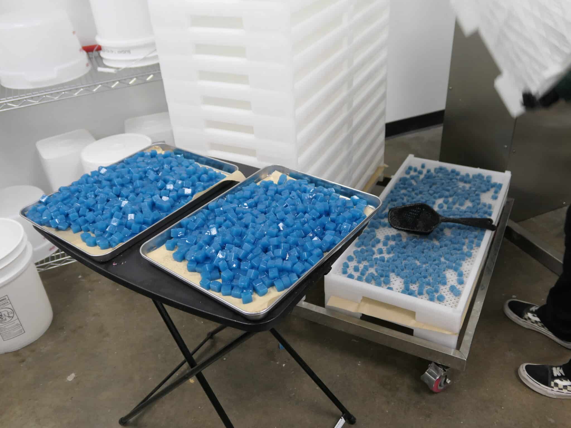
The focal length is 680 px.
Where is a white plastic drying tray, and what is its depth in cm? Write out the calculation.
Position in the image: (421, 303)
Opposite edges: (355, 315), (510, 179)
Apparent size = √((510 − 355)² + (315 − 179)²) = 206 px
Physical size ≈ 69.9 cm
Distance = focal length × physical size ÷ apparent size = 680 × 69.9 ÷ 206 = 230.7 cm
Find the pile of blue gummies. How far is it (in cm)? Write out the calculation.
Position in the image: (263, 235)
Opposite edges: (175, 259), (365, 205)
Apparent size = √((365 − 175)² + (259 − 205)²) = 198 px
Physical size ≈ 51.8 cm
Distance = focal length × physical size ÷ apparent size = 680 × 51.8 ÷ 198 = 177.9 cm
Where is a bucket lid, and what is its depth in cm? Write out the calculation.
Position in the image: (114, 148)
Opposite edges: (81, 157), (150, 138)
Apparent size = √((150 − 81)² + (157 − 138)²) = 72 px
Physical size ≈ 29.5 cm
Distance = focal length × physical size ÷ apparent size = 680 × 29.5 ÷ 72 = 278.6 cm
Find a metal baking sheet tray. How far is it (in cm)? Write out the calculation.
Position in the image: (277, 296)
Opposite edges: (169, 272), (378, 197)
Apparent size = √((378 − 169)² + (272 − 197)²) = 222 px
Physical size ≈ 57.4 cm
Distance = focal length × physical size ÷ apparent size = 680 × 57.4 ÷ 222 = 175.8 cm
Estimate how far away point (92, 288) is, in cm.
290.4
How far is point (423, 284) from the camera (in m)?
2.315
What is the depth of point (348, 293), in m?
2.353
